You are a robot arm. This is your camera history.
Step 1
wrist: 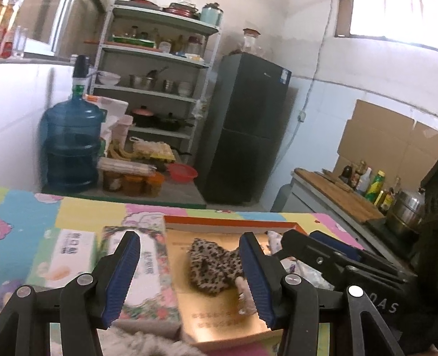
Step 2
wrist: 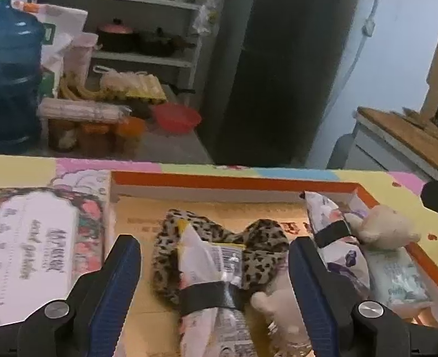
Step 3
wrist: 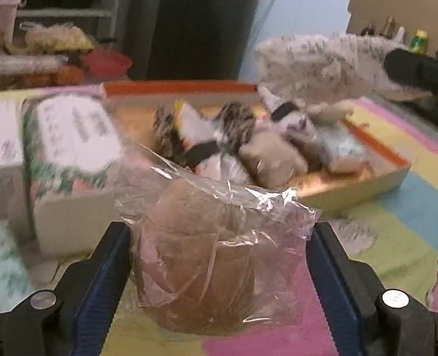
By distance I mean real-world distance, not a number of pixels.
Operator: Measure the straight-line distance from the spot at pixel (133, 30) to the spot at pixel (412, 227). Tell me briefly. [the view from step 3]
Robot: Around 2.15 m, point to point.
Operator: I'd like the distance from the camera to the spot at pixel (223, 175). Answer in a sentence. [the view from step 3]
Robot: The spot at pixel (223, 175) sits about 0.29 m away.
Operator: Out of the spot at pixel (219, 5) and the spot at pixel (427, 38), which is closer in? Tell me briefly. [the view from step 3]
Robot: Looks like the spot at pixel (427, 38).
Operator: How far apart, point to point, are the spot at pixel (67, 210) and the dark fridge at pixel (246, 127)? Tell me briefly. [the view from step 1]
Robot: Estimated: 1.84 m.
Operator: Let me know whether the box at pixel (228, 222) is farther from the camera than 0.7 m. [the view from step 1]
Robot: no
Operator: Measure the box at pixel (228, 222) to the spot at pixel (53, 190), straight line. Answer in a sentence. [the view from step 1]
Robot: The distance is about 0.85 m.
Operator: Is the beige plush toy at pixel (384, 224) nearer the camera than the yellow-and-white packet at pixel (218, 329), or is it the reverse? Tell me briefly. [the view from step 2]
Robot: The yellow-and-white packet, by the look of it.
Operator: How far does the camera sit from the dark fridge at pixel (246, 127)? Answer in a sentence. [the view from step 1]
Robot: Its depth is about 2.01 m.
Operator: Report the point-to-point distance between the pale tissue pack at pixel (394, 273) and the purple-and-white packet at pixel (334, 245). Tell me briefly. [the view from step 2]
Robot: Just about 0.07 m.
